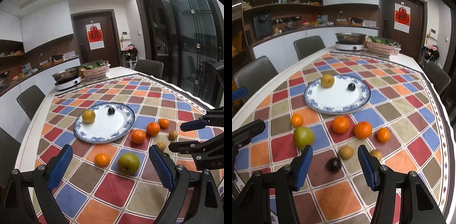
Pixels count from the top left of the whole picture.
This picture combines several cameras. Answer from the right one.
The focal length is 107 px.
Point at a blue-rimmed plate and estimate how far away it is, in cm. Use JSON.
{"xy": [333, 110], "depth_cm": 28.0}
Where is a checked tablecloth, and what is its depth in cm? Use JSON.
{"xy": [393, 120], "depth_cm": 26.3}
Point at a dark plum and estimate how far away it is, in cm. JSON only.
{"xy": [351, 86], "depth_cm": 33.7}
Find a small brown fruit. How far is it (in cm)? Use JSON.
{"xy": [346, 152], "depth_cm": 19.3}
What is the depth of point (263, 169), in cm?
18.6
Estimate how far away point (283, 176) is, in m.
0.06
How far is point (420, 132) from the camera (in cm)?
23.1
